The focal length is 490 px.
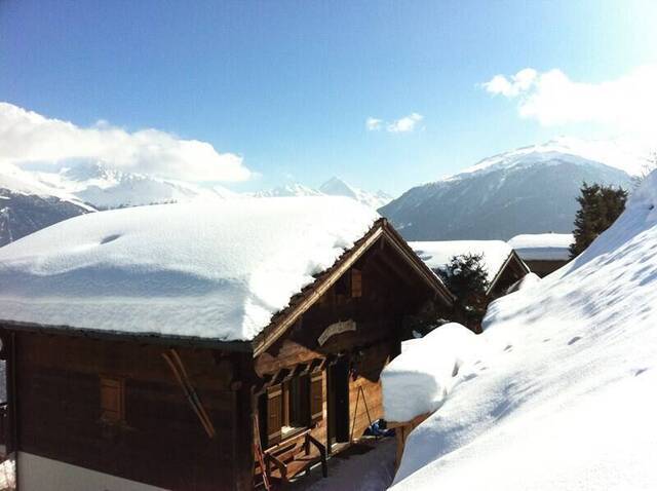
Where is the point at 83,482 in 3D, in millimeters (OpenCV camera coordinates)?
(-4414, 4266, 8805)

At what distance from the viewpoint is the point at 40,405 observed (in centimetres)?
934

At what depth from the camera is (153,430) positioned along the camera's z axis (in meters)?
7.93

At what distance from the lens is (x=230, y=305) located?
6.58m

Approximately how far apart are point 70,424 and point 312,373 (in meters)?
4.52

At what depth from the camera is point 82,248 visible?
10.1m

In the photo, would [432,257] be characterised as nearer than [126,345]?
No

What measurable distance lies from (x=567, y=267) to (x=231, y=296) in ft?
17.9

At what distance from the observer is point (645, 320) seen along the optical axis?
3.52 metres

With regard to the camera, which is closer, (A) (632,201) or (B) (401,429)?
(B) (401,429)

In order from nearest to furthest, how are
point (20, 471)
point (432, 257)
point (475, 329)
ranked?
point (20, 471)
point (475, 329)
point (432, 257)

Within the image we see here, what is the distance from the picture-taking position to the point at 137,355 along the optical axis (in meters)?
8.05

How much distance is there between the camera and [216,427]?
7.27 m

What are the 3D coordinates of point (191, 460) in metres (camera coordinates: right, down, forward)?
(-2.12, 3.32, 7.54)

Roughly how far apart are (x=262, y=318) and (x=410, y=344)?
6.60 ft

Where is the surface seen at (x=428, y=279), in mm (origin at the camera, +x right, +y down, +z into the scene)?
(2371, 815, 11570)

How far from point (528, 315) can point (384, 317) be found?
5947 millimetres

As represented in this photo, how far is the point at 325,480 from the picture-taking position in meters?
8.89

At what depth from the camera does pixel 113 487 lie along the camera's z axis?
8430 millimetres

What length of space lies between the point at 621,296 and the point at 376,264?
717 cm

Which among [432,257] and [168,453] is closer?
[168,453]

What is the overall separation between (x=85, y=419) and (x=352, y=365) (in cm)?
530

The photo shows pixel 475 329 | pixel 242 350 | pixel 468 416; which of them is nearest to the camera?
pixel 468 416
